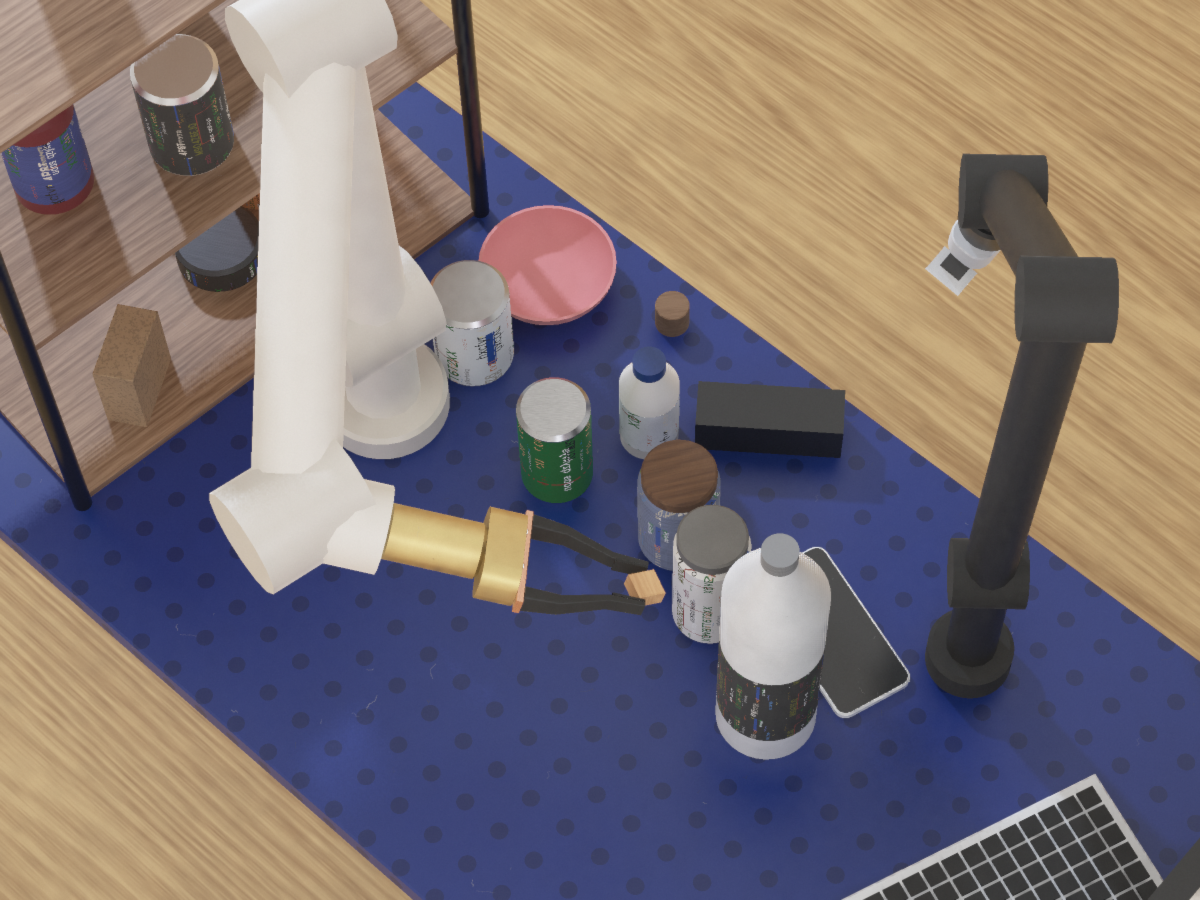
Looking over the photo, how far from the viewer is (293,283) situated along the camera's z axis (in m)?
2.12

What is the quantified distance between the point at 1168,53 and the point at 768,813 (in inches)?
74.75

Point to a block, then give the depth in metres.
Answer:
(770, 419), 2.545 metres

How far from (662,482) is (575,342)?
0.865 feet

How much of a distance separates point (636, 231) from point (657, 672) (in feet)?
4.73

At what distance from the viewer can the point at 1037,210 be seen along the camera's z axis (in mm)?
2016

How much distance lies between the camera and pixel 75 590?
8.274 feet

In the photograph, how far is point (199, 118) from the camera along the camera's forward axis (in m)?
2.35

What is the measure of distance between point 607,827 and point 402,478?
1.281 ft

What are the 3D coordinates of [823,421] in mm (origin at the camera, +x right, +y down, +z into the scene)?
(203, -26, 2543)

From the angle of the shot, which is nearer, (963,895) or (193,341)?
(963,895)

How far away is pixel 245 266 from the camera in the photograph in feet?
8.67

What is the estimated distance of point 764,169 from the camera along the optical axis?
152.50 inches

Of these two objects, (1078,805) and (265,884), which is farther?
(265,884)

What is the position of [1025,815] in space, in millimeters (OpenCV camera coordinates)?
(362, 311, 2388)

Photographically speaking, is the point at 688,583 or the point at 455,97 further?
the point at 455,97

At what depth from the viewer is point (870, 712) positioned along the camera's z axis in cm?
245.2

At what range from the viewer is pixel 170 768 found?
11.322 feet
